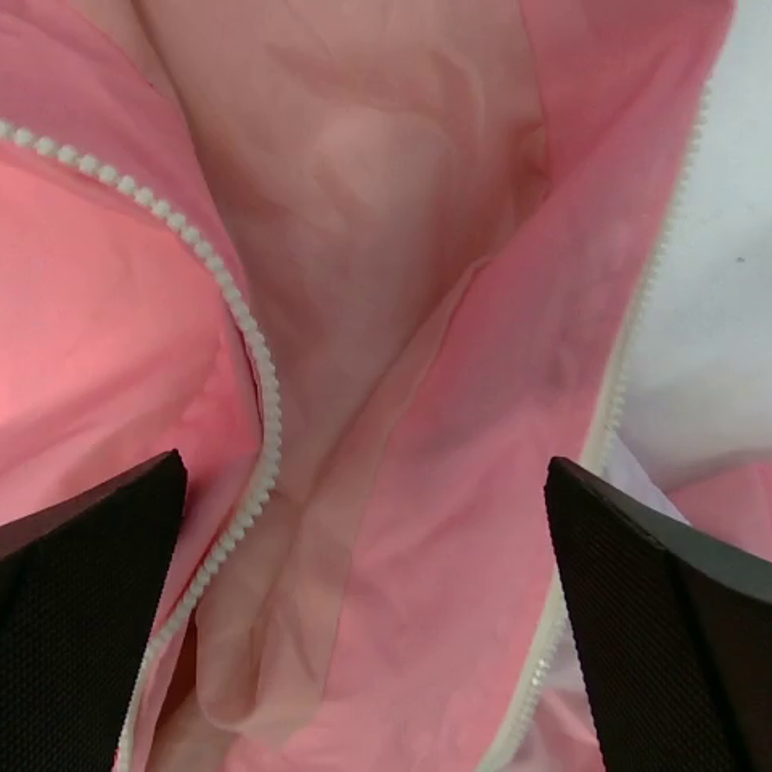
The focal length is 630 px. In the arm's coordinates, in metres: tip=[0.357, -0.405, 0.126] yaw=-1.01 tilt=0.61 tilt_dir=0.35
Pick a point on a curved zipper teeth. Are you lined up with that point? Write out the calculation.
Curved zipper teeth: at (517, 732)
Where the gripper would land if lowered vertically: (350, 413)
Offset right in the image: about 0.053 m
Offset up in the image: about -0.106 m
Image right, in the arm's axes = (cos(yaw), sin(yaw)) = (cos(-1.01), sin(-1.01)) = (0.532, -0.847)
Image up, in the arm's axes = (-sin(yaw), cos(yaw)) = (0.847, 0.532)
Move = offset right * image right + offset up * image up = 0.053 * (0.532, -0.847) + (-0.106) * (0.847, 0.532) = (-0.062, -0.101) m
Target = tip + move = (0.357, -0.405) + (-0.062, -0.101) = (0.295, -0.506) m
Distance to move = sqrt((-0.062)^2 + (-0.101)^2) = 0.119 m
Lined up (within 0.02 m)? 0.119 >= 0.02, so no
